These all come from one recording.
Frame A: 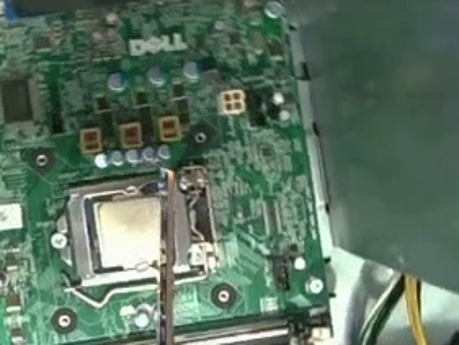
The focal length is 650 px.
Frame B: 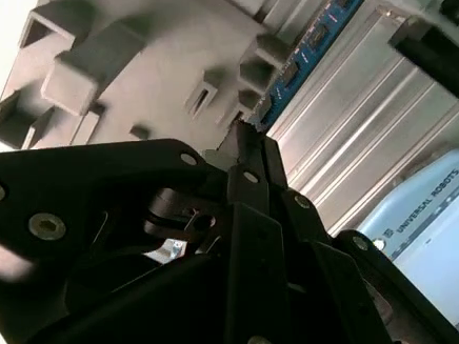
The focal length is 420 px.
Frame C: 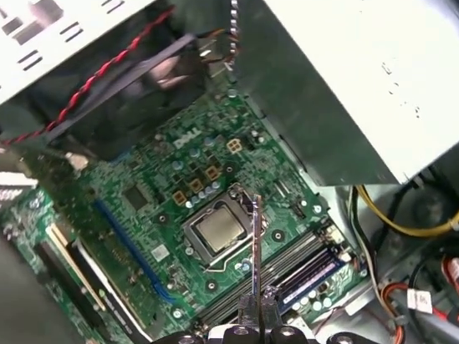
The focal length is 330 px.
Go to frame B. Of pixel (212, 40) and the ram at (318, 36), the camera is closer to the ram at (318, 36).
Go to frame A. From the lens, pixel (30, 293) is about 0.293 m away.
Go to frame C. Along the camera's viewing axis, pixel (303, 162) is 0.304 m out.
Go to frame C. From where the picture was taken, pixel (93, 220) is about 0.263 m away.
